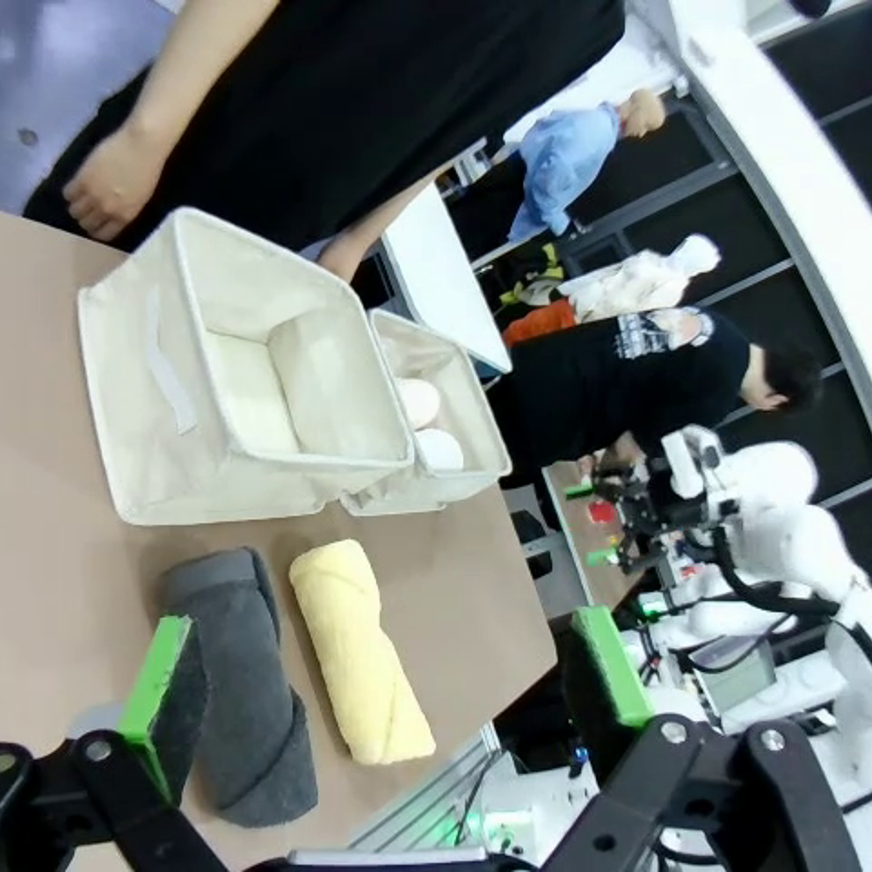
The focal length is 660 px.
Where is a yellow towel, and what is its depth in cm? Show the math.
Position in the image: (384, 725)
Opposite edges: (322, 670), (392, 644)
Apparent size = √((392 - 322)² + (670 - 644)²) = 75 px
Actual size ≈ 7.0 cm
Distance from the camera = focal length × actual size / apparent size = 660 × 7.0 / 75 = 61.6 cm
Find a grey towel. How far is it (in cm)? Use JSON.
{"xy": [255, 758], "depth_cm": 41.7}
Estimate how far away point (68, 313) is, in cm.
51.2
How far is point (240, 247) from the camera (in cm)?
55.8
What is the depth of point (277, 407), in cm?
71.2
